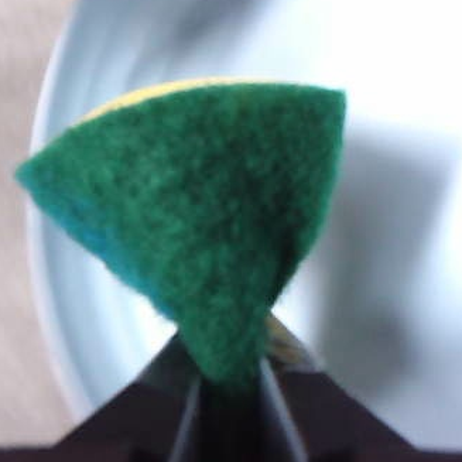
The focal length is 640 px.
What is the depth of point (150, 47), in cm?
24.2
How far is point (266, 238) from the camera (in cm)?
10.4
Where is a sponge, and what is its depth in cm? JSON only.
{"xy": [192, 184], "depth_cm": 9.9}
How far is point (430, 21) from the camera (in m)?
0.217
